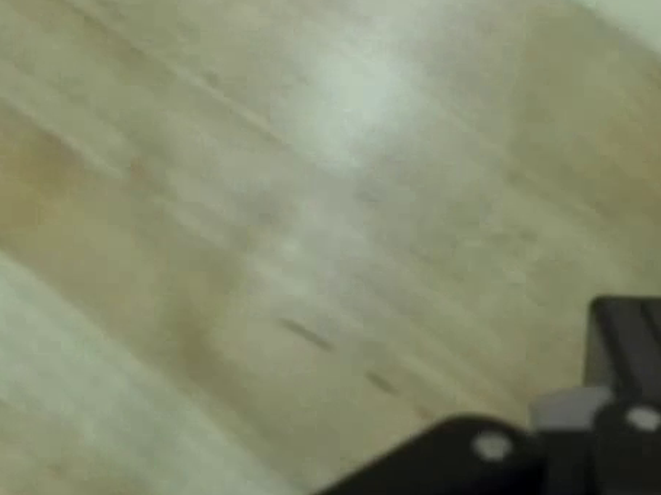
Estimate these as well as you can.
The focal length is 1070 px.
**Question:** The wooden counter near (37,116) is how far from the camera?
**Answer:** I'd estimate 233 millimeters.

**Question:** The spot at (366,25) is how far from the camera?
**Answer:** I'd estimate 215 millimeters.

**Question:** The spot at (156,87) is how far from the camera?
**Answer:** I'd estimate 226 millimeters.

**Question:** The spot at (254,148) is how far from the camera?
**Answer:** I'd estimate 222 millimeters.

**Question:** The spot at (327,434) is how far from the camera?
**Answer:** I'd estimate 223 millimeters.

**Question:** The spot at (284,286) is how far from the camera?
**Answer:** I'd estimate 223 millimeters.

